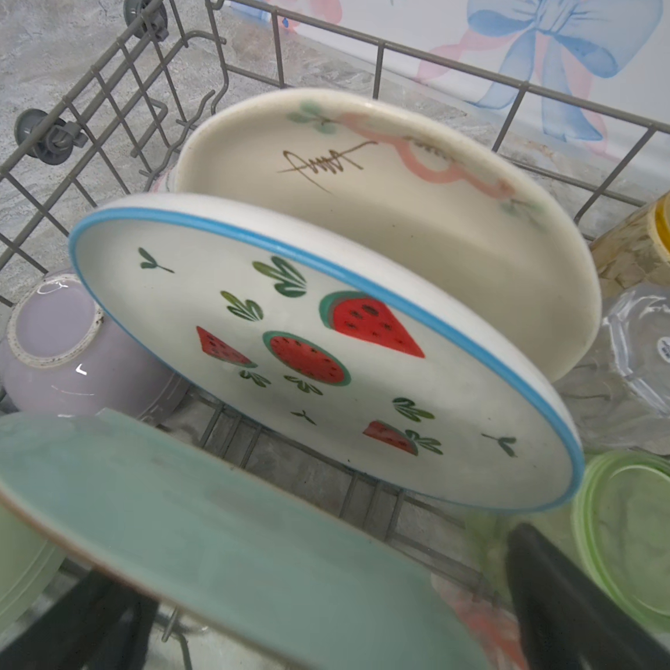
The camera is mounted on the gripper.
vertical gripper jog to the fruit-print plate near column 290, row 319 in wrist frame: 3.3 cm up
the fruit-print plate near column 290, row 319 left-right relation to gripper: left
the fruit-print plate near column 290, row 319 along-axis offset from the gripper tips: 4.9 cm
